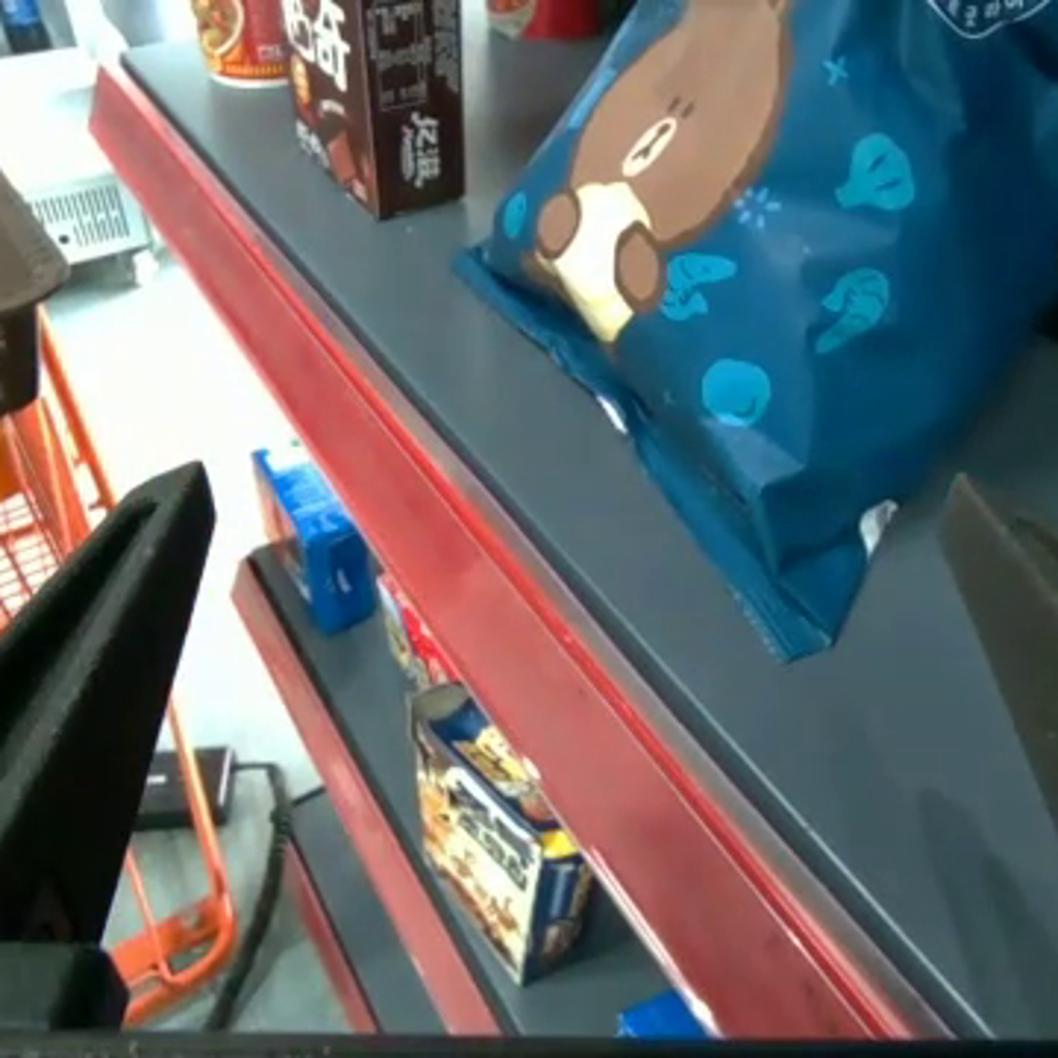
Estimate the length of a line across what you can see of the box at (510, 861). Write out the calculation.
Actual size ≈ 16.5 cm
Opposite edges: (412, 714), (569, 949)
Apparent size = √((569 - 412)² + (949 - 714)²) = 283 px
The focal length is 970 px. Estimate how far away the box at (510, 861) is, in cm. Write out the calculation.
Distance from the camera = focal length · actual size / apparent size = 970 · 16.5 / 283 = 56.6 cm
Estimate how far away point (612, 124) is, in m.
0.292
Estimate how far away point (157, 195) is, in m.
0.483
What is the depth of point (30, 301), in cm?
46.3
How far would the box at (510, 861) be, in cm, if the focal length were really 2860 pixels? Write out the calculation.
Distance from the camera = focal length · actual size / apparent size = 2860 · 16.5 / 283 = 166.7 cm
